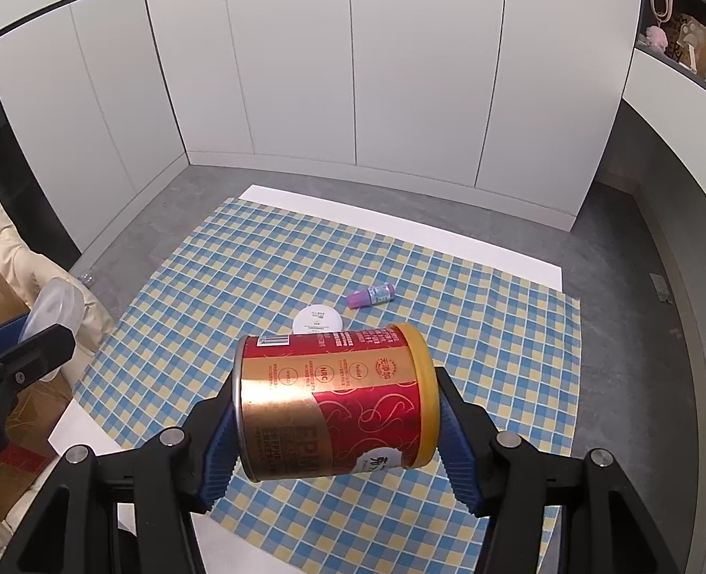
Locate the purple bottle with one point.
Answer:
(372, 295)

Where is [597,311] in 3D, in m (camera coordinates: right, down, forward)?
(0.848, 0.088, 0.952)

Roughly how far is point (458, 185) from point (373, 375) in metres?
1.263

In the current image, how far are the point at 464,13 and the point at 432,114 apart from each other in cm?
38.7

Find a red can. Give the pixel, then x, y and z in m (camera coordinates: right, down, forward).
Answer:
(335, 399), at (-0.005, 0.033, 0.095)

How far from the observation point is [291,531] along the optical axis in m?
0.254

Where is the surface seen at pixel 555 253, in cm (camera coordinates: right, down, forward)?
(76.9, -12.3, 112.1)

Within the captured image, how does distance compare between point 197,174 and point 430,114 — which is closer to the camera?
point 430,114

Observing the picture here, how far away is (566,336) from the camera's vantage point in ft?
1.240

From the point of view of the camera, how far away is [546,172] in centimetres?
104.3

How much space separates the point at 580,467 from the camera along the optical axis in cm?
6.7

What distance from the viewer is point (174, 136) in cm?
138.5

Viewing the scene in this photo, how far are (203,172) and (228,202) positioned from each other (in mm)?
1146

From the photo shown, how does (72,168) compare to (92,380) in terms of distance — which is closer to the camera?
(92,380)

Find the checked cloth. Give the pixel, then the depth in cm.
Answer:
[473, 333], 38.8 cm

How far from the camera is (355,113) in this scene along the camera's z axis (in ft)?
3.693

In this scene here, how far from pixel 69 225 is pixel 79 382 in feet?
3.339

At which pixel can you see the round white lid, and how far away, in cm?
(317, 317), 38.8 cm

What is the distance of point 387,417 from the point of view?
3.76 inches

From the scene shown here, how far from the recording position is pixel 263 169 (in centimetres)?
146.4

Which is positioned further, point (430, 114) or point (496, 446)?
point (430, 114)
